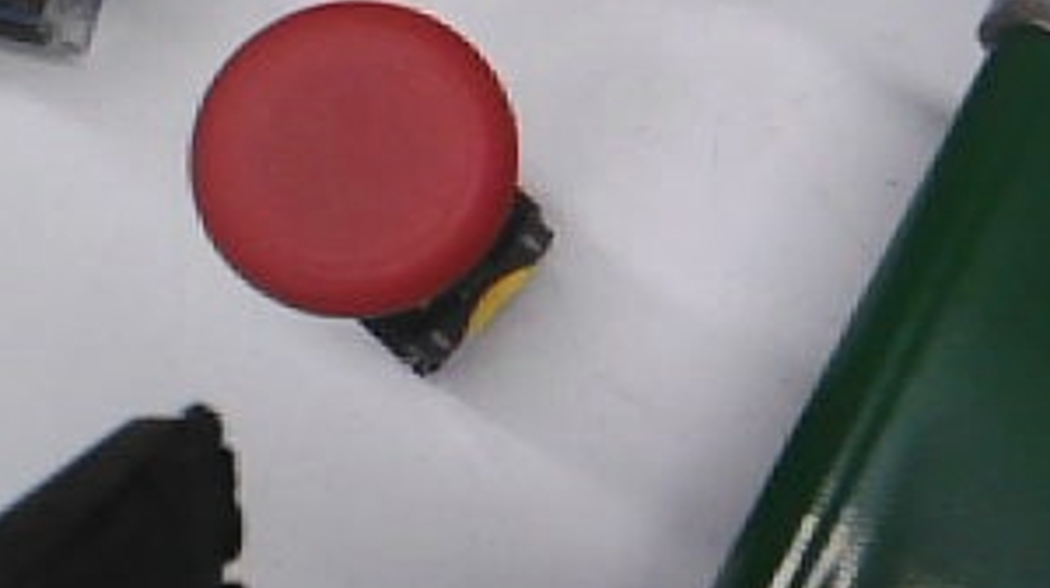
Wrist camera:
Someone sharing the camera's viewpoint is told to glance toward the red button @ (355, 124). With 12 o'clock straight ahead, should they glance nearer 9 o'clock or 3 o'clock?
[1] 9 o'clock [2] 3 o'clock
1
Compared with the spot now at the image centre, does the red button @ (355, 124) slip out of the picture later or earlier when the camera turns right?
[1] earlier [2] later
1
